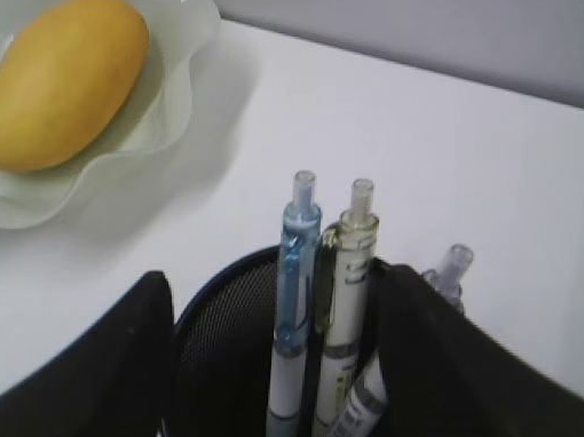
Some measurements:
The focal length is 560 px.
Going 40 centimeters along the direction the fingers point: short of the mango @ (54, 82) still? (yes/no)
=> No.
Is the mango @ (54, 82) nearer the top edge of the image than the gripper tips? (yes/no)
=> Yes.
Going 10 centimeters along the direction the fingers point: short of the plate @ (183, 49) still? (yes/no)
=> Yes.
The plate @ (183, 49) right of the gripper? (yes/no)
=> No.
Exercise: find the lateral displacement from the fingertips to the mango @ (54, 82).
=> 4.2 inches to the left.
